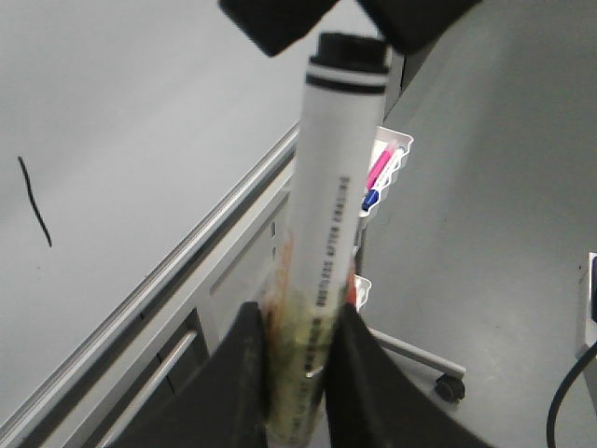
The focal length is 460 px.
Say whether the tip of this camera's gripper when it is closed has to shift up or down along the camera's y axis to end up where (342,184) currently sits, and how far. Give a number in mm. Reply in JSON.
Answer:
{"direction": "up", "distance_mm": 37}

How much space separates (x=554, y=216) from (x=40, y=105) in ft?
5.597

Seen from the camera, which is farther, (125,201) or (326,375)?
(125,201)

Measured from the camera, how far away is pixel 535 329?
1.276 metres

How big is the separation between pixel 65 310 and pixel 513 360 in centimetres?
121.9

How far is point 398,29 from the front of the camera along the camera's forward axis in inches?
3.26

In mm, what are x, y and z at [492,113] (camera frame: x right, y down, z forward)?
(870, -414, 2079)

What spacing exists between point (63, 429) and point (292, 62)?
0.349 meters

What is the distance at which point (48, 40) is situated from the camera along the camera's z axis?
210 mm

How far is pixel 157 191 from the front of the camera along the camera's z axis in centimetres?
31.1

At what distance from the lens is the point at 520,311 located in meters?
1.319

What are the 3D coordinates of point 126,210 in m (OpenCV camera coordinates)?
(-0.108, 0.003, 0.290)

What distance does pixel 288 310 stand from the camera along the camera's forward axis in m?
0.092

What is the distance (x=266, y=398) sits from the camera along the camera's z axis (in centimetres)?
10.3

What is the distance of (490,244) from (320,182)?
1.559 meters

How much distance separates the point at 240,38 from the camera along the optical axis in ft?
1.146

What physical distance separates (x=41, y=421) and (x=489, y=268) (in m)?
1.378

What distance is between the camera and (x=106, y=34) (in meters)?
0.238

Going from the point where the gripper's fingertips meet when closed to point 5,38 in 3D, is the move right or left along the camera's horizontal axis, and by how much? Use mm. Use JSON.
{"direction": "left", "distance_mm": 121}

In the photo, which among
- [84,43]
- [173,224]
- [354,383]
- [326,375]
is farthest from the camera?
[173,224]

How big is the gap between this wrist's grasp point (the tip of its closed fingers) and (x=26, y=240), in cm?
17.7

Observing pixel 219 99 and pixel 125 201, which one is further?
pixel 219 99

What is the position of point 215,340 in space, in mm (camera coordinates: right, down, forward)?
(-83, 134, 458)

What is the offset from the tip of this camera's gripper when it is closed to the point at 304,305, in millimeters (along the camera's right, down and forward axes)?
(1, -13, -26)

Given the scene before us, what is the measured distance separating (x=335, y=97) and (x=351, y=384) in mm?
49

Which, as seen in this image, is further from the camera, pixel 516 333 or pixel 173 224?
pixel 516 333

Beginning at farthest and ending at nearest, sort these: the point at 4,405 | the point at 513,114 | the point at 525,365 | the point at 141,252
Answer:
1. the point at 513,114
2. the point at 525,365
3. the point at 141,252
4. the point at 4,405
